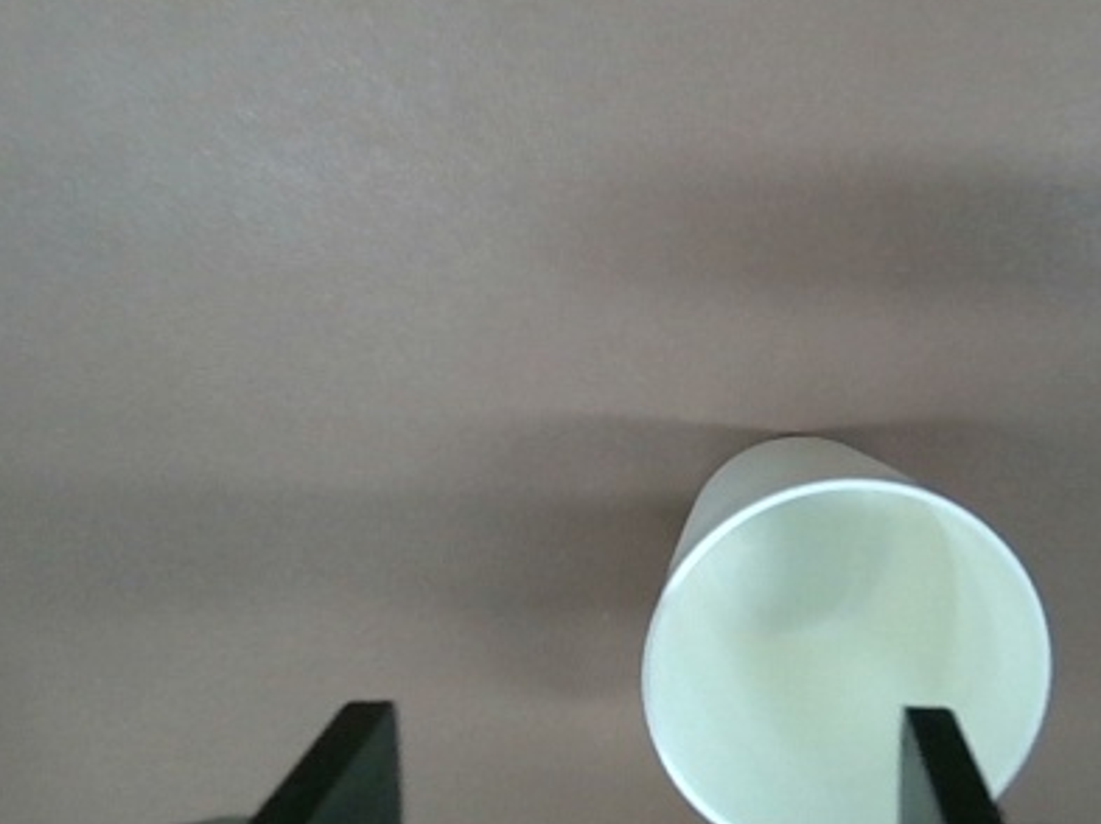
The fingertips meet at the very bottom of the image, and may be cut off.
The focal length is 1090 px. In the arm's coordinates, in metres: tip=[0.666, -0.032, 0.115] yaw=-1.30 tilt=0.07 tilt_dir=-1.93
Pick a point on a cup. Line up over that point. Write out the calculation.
Cup: at (839, 598)
Where the gripper would land: (648, 661)
Offset right in the picture ≈ 0.050 m
Offset up in the picture ≈ -0.012 m (as if seen from straight overhead; perspective puts the point's pixel above the landing spot)
Picture right, in the arm's axes = (cos(yaw), sin(yaw)) = (cos(-1.30), sin(-1.30)) = (0.267, -0.964)
Picture up, in the arm's axes = (-sin(yaw), cos(yaw)) = (0.964, 0.267)
Move = offset right × picture right + offset up × picture up = 0.050 × (0.267, -0.964) + (-0.012) × (0.964, 0.267) = (0.002, -0.051) m
Goal = tip + move = (0.666, -0.032) + (0.002, -0.051) = (0.668, -0.083) m
Length of the move = √(0.002² + (-0.051)²) = 0.051 m
Lined up to begin with (within 0.02 m)? 0.051 ≥ 0.02, so no
